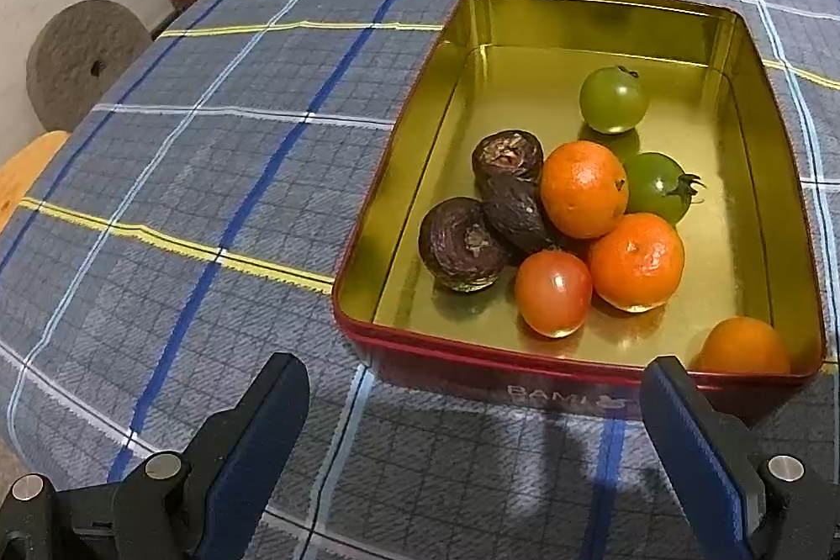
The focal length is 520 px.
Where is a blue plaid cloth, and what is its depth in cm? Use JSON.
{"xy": [219, 199], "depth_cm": 27.6}
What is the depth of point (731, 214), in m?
0.237
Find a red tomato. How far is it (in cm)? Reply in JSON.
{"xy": [552, 293], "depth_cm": 19.1}
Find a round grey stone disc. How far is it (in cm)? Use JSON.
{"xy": [84, 60], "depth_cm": 115.7}
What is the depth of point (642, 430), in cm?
18.0
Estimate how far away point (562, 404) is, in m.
0.179
